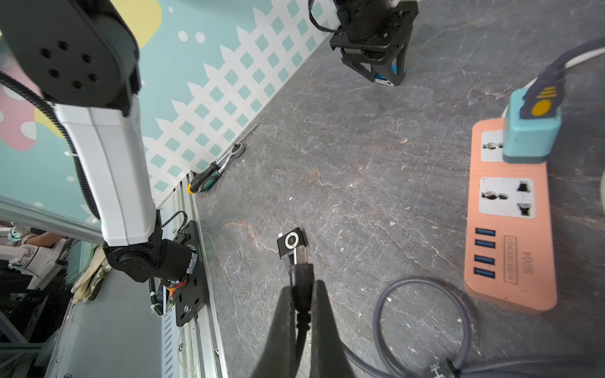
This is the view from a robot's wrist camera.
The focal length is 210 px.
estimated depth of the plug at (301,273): 9 cm
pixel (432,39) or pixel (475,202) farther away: pixel (432,39)
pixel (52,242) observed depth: 95 cm
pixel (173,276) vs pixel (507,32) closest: pixel (507,32)
